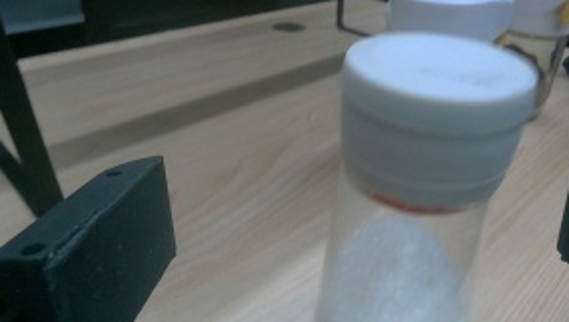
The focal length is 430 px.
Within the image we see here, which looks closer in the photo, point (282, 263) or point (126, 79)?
point (282, 263)

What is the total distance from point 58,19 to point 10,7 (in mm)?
191

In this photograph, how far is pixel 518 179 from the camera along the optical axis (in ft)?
1.172

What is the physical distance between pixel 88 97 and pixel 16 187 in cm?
16.6

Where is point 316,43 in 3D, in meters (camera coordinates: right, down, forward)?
(0.052, -0.184, 0.682)

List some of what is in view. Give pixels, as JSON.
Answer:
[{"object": "white screw lid", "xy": [428, 203]}]

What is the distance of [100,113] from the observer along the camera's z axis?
0.467 m

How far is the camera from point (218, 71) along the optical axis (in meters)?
0.570

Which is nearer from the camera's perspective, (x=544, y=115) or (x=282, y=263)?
(x=282, y=263)

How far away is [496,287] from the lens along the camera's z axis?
25.7cm

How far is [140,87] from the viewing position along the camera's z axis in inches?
20.71

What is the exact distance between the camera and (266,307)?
252 mm

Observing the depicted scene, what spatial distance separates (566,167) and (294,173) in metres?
0.250

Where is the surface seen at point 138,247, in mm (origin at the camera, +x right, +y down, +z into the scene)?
(-27, 16, 84)

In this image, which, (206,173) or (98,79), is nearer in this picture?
(206,173)

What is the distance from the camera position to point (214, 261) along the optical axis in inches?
11.20

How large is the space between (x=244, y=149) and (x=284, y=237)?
12.5 cm

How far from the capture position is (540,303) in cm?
24.4
